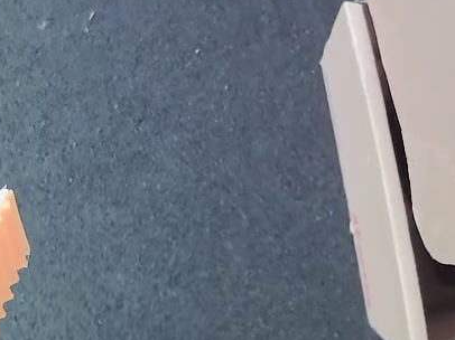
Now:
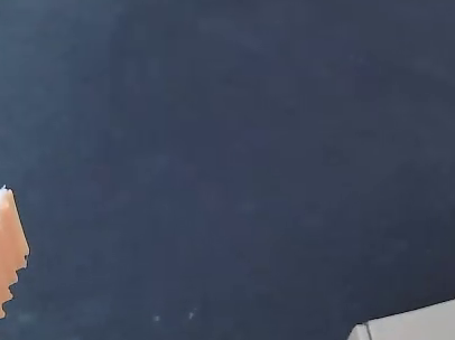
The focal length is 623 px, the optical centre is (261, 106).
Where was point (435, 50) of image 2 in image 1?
out of view
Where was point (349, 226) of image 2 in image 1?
out of view
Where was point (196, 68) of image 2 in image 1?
out of view
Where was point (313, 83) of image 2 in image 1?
out of view
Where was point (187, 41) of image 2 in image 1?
out of view
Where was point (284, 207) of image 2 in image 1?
out of view
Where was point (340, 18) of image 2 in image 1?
out of view
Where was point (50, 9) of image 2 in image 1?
out of view
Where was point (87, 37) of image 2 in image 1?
out of view
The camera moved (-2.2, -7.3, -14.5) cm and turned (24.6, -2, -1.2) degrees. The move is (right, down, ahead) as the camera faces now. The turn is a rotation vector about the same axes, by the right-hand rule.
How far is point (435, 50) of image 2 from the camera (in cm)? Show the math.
Match in image 1: out of view, so can't triangulate
Estimated depth ≈ 57.4 cm
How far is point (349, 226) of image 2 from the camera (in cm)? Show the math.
Match in image 1: out of view, so can't triangulate
Estimated depth ≈ 47.4 cm
